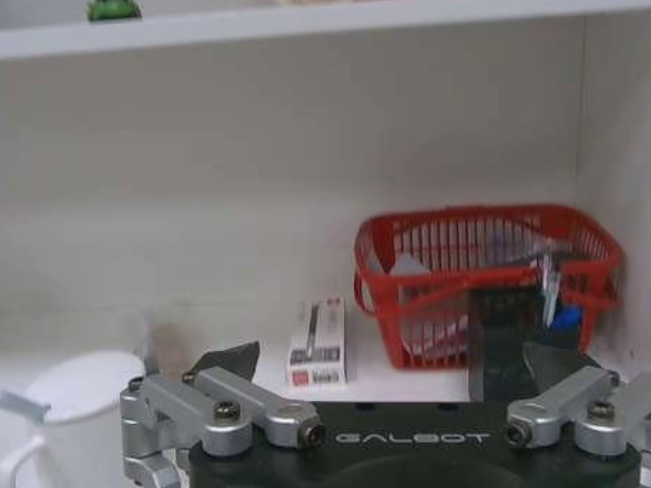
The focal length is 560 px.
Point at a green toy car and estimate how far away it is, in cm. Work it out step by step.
Position in the image: (113, 6)
Opposite edges: (88, 9), (138, 5)
Span in pixels = √((138 − 88)² + (9 − 5)²) = 50 px
Real span ≈ 3.9 cm
Depth = focal length × real span ÷ span in pixels = 560 × 3.9 ÷ 50 = 43.7 cm
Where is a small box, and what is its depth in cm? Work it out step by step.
Position in the image: (317, 343)
Opposite edges: (289, 343), (344, 342)
Span in pixels = √((344 − 289)² + (343 − 342)²) = 55 px
Real span ≈ 5.7 cm
Depth = focal length × real span ÷ span in pixels = 560 × 5.7 ÷ 55 = 58.0 cm
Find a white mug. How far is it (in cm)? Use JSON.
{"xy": [76, 445], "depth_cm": 38.5}
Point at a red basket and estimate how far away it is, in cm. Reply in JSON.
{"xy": [421, 310], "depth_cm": 51.8}
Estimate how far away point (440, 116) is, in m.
0.634
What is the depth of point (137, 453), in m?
0.154
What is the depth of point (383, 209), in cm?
67.6
